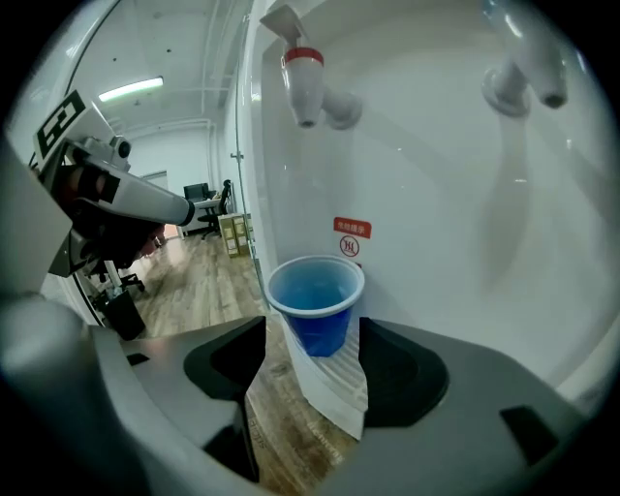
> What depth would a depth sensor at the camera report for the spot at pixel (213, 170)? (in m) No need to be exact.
3.2 m
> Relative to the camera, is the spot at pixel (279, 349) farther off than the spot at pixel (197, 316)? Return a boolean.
False
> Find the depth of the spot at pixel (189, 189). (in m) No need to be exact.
2.8 m
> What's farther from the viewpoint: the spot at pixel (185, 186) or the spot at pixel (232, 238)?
The spot at pixel (185, 186)
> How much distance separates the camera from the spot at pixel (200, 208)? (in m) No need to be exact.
2.9 m
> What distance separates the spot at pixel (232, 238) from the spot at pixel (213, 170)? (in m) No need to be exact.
3.0 m
